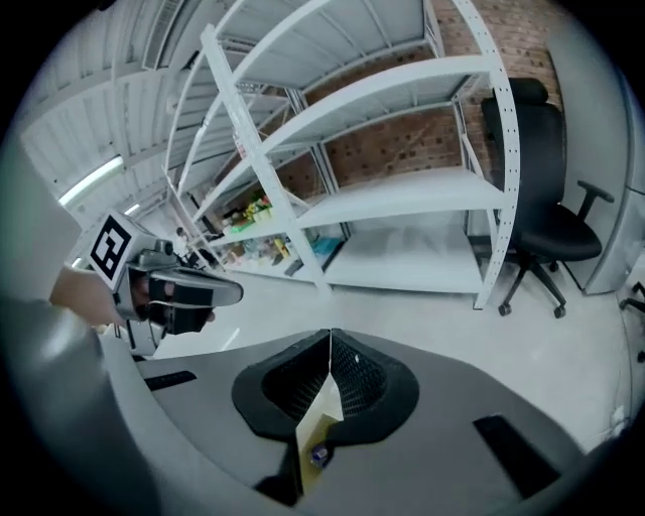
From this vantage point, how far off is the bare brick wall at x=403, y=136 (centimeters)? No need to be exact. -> Roughly 80 centimeters from the viewpoint.
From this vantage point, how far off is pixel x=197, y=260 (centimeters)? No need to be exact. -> Roughly 284 centimeters from the viewpoint.
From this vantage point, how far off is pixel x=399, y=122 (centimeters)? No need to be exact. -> Roughly 75 centimeters from the viewpoint.
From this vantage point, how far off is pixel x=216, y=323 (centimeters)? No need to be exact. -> Roughly 134 centimeters from the viewpoint.
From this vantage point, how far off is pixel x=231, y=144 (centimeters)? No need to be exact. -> Roughly 116 centimeters from the viewpoint.
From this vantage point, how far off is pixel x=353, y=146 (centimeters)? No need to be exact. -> Roughly 99 centimeters from the viewpoint.
